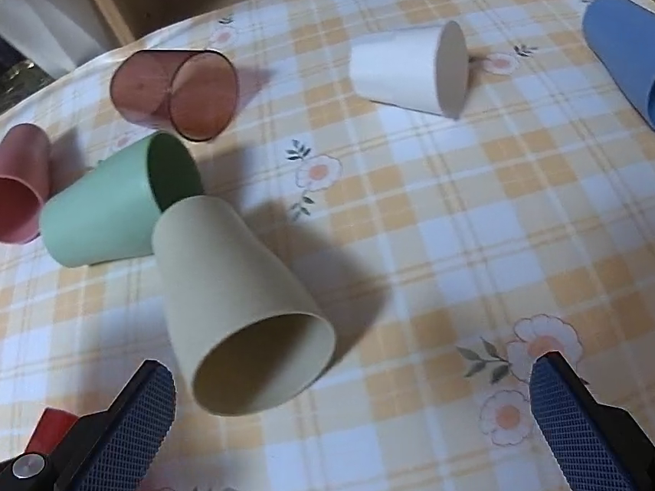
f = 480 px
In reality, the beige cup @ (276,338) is six centimetres wide.
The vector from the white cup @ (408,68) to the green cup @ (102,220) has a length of twenty-one centimetres.
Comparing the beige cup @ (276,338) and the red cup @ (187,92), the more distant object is the red cup.
